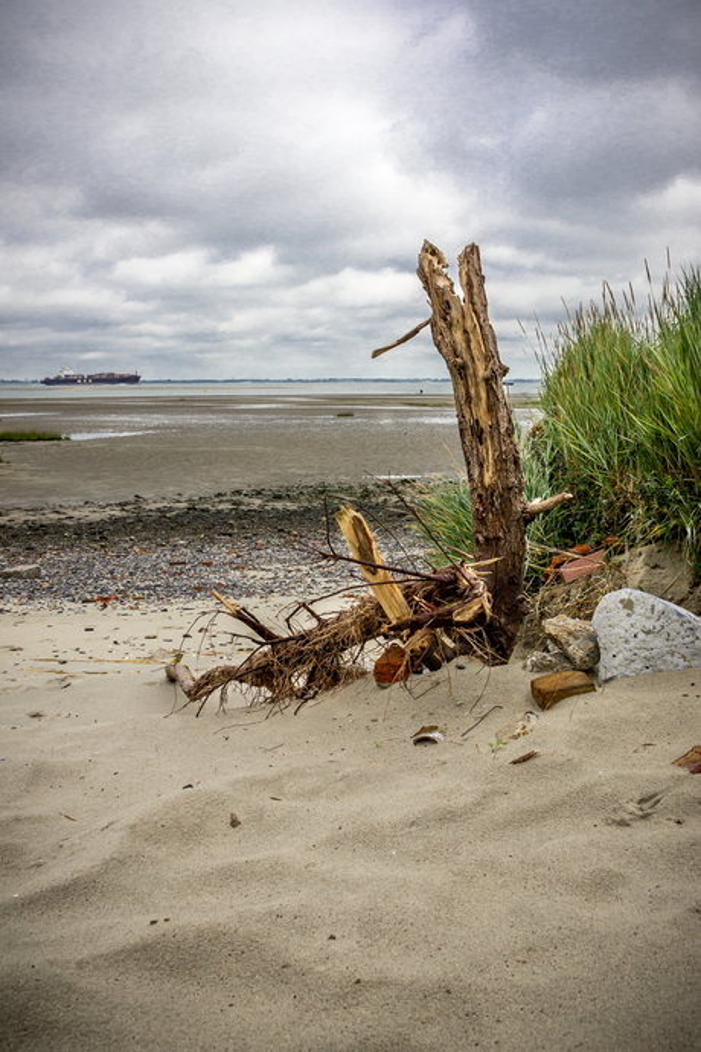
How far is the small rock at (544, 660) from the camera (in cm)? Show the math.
Endpoints: (521, 666), (572, 665)
Physical span ≈ 27.2 cm
Apparent span = √((572 - 521)² + (666 - 665)²) = 51 px
Focal length ≈ 660 px
Distance = focal length × physical span / apparent span = 660 × 27.2 / 51 = 352.0 cm
